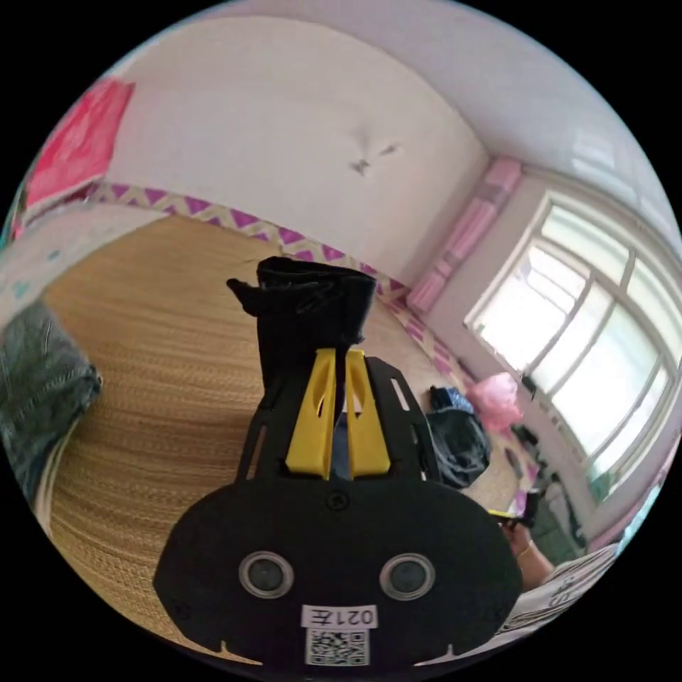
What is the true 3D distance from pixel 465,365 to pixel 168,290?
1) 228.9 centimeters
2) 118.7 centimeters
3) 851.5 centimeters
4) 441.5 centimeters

1) 228.9 centimeters

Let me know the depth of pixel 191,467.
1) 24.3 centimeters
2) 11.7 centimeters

1) 24.3 centimeters

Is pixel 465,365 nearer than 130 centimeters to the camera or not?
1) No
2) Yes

1) No

